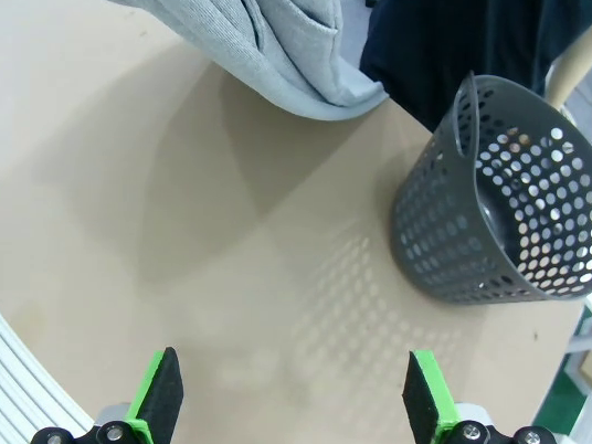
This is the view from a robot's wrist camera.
1. Of the spot at (299, 189) and the spot at (70, 285), is the latter farther from the camera?
1: Yes 2: No
2
2. Of the spot at (111, 252) and the spot at (388, 203), is the latter farther from the camera?
1: Yes 2: No
1
3. Of the spot at (483, 144) and the spot at (114, 282), is the latter farther from the camera?
1: No 2: Yes
1
4. How far away from the viewer does the spot at (95, 133) sit?
1: 35.3 in 2: 18.5 in
2
5. What is the true 3D distance from the spot at (70, 285) to the spot at (111, 252)?
1: 5.3 in 2: 1.2 in 3: 2.5 in 4: 0.5 in
3
